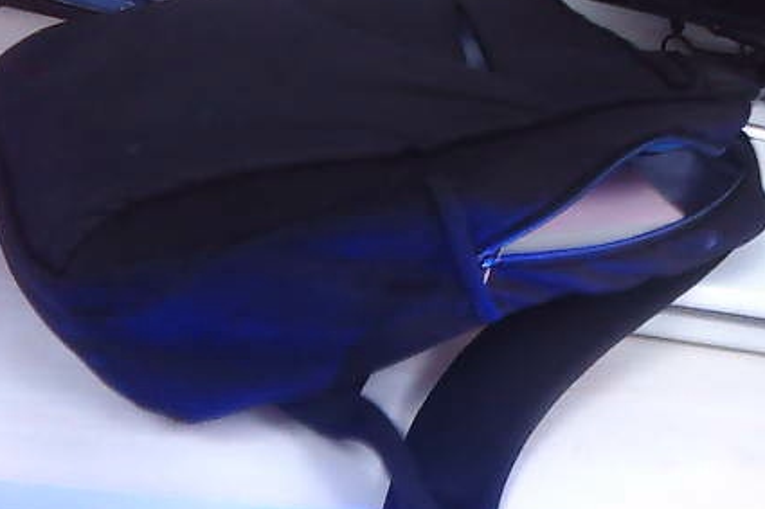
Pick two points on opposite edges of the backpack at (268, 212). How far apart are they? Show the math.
Physical span ≈ 37.5 cm
Opposite edges: (10, 49), (556, 394)
Span in pixels = √((556 − 10)² + (394 − 49)²) = 646 px
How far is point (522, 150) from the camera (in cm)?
43.9
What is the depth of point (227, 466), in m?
0.380
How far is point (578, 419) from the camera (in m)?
0.473
